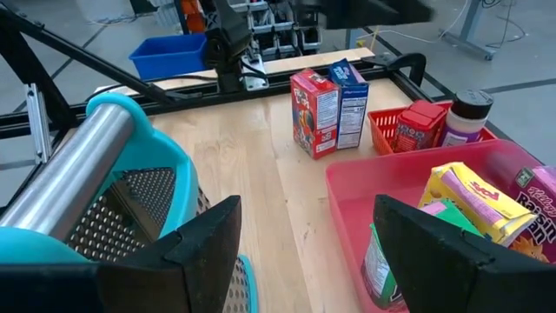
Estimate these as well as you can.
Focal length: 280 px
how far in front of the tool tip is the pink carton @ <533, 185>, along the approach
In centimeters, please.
13.0cm
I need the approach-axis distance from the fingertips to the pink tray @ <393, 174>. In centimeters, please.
25.1cm
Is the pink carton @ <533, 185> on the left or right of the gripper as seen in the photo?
right
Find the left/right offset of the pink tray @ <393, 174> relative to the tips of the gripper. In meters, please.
0.143m right
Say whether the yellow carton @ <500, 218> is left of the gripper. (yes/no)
no
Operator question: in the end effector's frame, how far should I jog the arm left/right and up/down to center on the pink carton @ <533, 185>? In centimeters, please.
21.8cm right / 5.6cm down
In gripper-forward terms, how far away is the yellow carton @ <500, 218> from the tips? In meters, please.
0.090m
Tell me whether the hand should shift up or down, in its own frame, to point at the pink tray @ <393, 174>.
down
